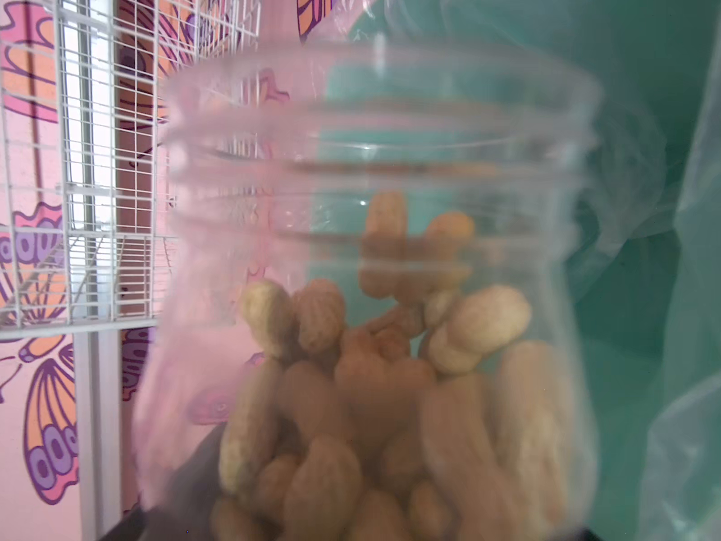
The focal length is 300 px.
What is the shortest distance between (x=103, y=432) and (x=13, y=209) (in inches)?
7.77

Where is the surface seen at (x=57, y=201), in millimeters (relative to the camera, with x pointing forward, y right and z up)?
(236, -245, 53)

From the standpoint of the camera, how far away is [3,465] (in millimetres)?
276

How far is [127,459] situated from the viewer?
306 mm

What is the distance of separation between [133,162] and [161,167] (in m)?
0.026

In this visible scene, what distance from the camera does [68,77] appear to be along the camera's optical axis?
20.1 centimetres

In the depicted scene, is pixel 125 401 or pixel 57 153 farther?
pixel 125 401

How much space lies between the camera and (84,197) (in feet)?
0.731

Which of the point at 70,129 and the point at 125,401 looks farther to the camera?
the point at 125,401

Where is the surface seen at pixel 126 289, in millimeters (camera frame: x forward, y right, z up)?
(276, -218, -16)

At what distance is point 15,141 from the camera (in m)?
0.217

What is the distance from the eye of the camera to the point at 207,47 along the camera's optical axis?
27.1 cm

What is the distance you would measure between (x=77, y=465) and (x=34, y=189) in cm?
25.3

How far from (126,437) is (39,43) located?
12.89 inches

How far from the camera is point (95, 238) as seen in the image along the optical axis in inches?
9.42

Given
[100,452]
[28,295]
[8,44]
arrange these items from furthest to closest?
[100,452] → [28,295] → [8,44]

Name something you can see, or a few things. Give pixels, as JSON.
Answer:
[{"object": "open jar", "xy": [377, 280]}, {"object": "moldy peanuts", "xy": [355, 397]}]

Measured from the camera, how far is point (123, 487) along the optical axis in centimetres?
30.7
